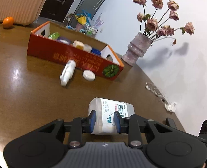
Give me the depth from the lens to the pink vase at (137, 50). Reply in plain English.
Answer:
I'd say 65.1 cm.
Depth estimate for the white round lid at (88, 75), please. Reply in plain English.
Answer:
31.6 cm.
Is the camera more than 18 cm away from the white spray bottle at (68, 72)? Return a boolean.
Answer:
true
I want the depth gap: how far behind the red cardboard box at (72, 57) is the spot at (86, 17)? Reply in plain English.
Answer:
193.6 cm, approximately.
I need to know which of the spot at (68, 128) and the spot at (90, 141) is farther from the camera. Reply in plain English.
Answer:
The spot at (90, 141) sits farther back.
